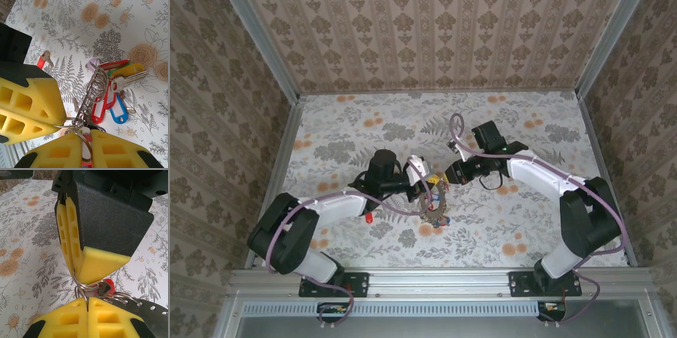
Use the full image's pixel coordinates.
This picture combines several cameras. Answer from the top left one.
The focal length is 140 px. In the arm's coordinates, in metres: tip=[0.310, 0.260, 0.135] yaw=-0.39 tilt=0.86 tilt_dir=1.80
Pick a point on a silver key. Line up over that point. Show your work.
Silver key: pixel (128, 81)
Going straight down, the gripper lands at: (134, 124)
Gap right in the picture ≈ 0.003 m
Gap up in the picture ≈ 0.059 m
Picture right, in the arm's axes = (cos(yaw), sin(yaw)) = (cos(-0.39), sin(-0.39)) = (0.925, -0.380)
Picture up, in the arm's axes = (-sin(yaw), cos(yaw)) = (0.380, 0.925)
Move = gap right · picture right + gap up · picture up = 0.003 · (0.925, -0.380) + 0.059 · (0.380, 0.925) = (0.025, 0.053) m
Target = tip + move = (0.310, 0.260) + (0.025, 0.053) = (0.335, 0.313) m
Length of the move = √(0.025² + 0.053²) = 0.059 m
Lined up before moving (within 0.02 m)? 0.059 ≥ 0.02, so no
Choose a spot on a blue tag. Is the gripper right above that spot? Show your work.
Blue tag: pixel (117, 112)
Going straight down, the gripper lands at: (134, 124)
Gap right in the picture ≈ -0.022 m
Gap up in the picture ≈ 0.017 m
Picture right, in the arm's axes = (cos(yaw), sin(yaw)) = (cos(-0.39), sin(-0.39)) = (0.925, -0.380)
Picture up, in the arm's axes = (-sin(yaw), cos(yaw)) = (0.380, 0.925)
Move = gap right · picture right + gap up · picture up = -0.022 · (0.925, -0.380) + 0.017 · (0.380, 0.925) = (-0.014, 0.024) m
Target = tip + move = (0.310, 0.260) + (-0.014, 0.024) = (0.296, 0.284) m
Length of the move = √((-0.014)² + 0.024²) = 0.028 m
Lined up (within 0.02 m)? 0.028 ≥ 0.02, so no
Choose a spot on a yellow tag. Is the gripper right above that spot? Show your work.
Yellow tag: pixel (126, 69)
Going straight down, the gripper lands at: (134, 124)
Gap right in the picture ≈ 0.002 m
Gap up in the picture ≈ 0.075 m
Picture right, in the arm's axes = (cos(yaw), sin(yaw)) = (cos(-0.39), sin(-0.39)) = (0.925, -0.380)
Picture up, in the arm's axes = (-sin(yaw), cos(yaw)) = (0.380, 0.925)
Move = gap right · picture right + gap up · picture up = 0.002 · (0.925, -0.380) + 0.075 · (0.380, 0.925) = (0.030, 0.069) m
Target = tip + move = (0.310, 0.260) + (0.030, 0.069) = (0.340, 0.329) m
Length of the move = √(0.030² + 0.069²) = 0.075 m
Lined up (within 0.02 m)? 0.075 ≥ 0.02, so no
